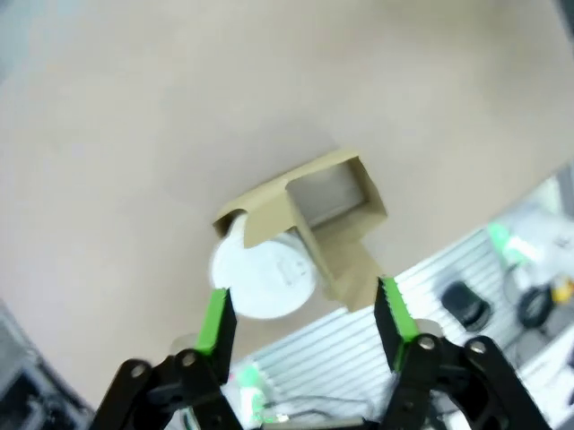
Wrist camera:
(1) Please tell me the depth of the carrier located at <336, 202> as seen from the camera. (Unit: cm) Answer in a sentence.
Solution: I'd estimate 44.2 cm.
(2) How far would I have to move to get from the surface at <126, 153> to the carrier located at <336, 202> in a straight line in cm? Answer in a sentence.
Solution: I'd say 29.9 cm.
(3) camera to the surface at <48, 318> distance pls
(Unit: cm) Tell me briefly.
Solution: Approximately 46.3 cm.
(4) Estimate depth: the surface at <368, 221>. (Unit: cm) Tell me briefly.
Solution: Roughly 39.7 cm.
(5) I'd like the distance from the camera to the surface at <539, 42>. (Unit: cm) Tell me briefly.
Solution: Roughly 38.5 cm.
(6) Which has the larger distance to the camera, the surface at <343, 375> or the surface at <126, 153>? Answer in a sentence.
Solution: That would be the surface at <343, 375>.
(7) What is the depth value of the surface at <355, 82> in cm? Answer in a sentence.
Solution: It's about 40.0 cm away.
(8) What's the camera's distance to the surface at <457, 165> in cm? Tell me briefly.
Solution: Around 43.7 cm.
